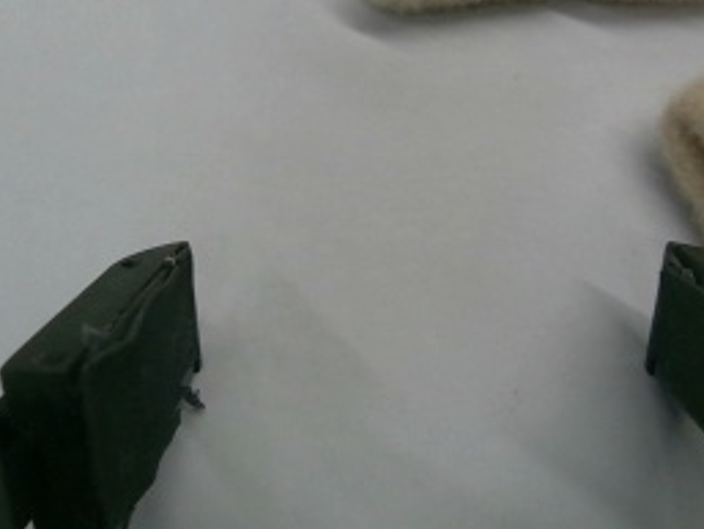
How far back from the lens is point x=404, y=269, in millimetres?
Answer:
115 mm
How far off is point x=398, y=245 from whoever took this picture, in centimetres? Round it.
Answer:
12 cm
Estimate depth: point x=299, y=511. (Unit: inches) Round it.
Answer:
4 in
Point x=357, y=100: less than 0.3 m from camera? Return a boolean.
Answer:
True
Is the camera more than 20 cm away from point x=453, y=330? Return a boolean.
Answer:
False
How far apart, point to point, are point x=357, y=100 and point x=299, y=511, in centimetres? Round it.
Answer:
9 cm
